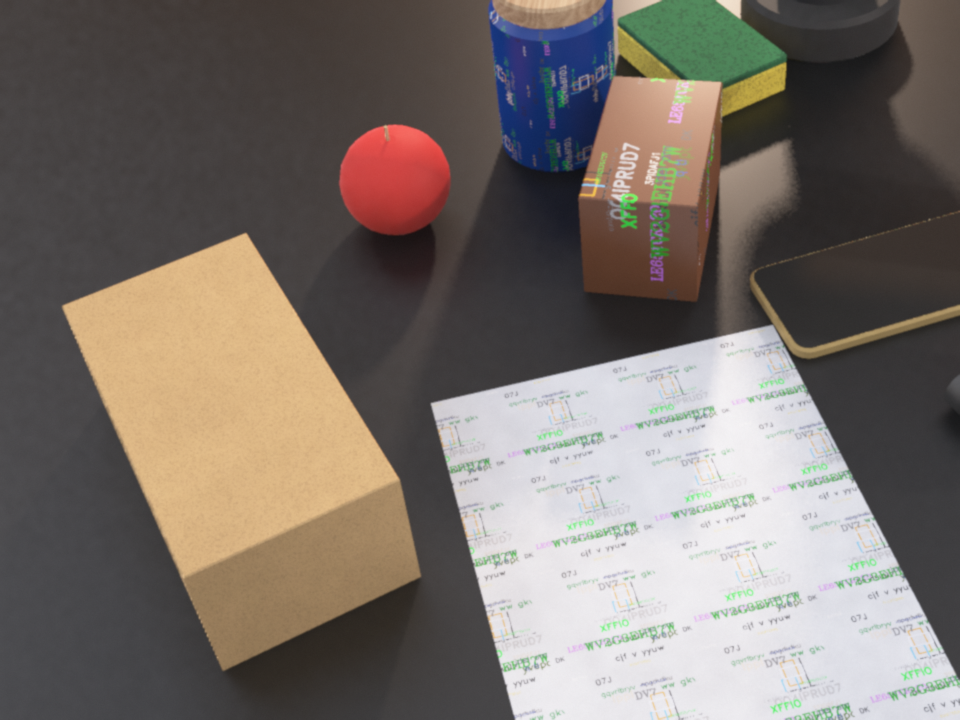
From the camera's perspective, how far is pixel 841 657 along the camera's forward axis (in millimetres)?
702

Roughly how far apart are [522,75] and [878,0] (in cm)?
28.4

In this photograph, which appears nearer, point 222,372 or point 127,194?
point 222,372

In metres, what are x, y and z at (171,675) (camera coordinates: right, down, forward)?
(-0.157, 0.161, 0.732)

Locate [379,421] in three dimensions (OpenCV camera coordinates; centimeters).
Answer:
(-5.9, 3.6, 83.8)

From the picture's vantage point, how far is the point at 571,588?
29.31 inches

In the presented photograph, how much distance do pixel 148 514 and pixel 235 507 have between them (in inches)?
5.10

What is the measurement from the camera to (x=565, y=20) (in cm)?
88.8

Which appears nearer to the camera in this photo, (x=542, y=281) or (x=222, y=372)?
(x=222, y=372)

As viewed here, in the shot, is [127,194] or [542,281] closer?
[542,281]

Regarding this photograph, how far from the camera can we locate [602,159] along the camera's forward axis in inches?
33.91

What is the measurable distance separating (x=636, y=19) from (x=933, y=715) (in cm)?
56.1

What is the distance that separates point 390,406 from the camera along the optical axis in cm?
84.5

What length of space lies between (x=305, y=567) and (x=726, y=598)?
214mm

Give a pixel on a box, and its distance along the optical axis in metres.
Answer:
[651, 188], 0.839 metres

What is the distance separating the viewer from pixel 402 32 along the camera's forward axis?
1.112 m

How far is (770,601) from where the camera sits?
0.728 metres

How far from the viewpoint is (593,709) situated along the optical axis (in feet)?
2.281
